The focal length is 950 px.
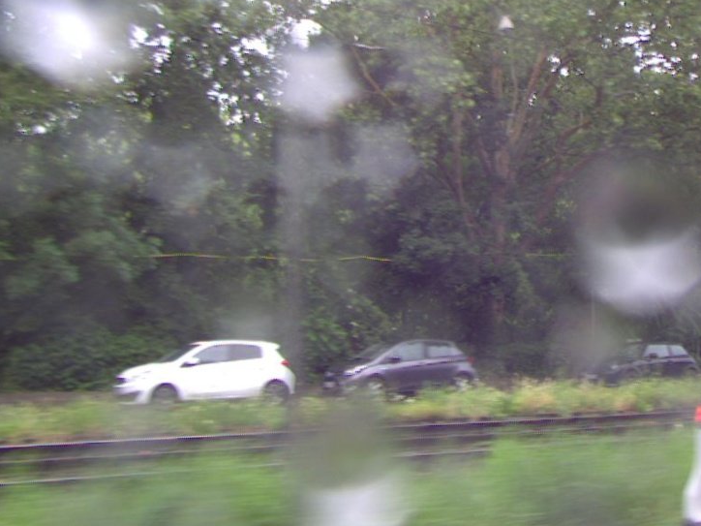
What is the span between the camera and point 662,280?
114 ft

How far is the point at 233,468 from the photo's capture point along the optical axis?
564 cm

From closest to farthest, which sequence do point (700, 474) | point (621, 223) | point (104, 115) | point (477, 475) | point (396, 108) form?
point (700, 474), point (477, 475), point (104, 115), point (396, 108), point (621, 223)

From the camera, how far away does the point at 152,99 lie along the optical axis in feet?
91.1

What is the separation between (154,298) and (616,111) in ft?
44.6

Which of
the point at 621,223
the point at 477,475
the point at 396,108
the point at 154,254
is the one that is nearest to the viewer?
the point at 477,475

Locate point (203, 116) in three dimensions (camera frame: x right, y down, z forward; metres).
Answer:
(-4.08, -4.00, 28.30)

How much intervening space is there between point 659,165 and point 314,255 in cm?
1349

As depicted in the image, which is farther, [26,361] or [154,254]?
[154,254]

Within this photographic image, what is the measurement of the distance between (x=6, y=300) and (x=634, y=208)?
844 inches

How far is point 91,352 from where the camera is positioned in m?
24.8

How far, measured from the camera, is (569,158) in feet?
113

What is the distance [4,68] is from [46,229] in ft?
17.6

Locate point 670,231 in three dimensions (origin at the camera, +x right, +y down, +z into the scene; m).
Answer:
(12.11, -1.19, 34.90)

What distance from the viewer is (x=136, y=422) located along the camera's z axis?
13.0m

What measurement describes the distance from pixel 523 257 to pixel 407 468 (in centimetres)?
2432

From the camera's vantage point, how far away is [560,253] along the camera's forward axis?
110 ft

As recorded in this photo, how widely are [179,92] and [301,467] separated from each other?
78.1 ft

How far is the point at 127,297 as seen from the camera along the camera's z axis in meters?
26.5

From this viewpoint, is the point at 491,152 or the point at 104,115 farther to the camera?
the point at 491,152

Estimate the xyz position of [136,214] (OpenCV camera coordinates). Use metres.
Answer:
(-5.87, -1.27, 27.64)

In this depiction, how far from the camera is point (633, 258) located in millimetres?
35549
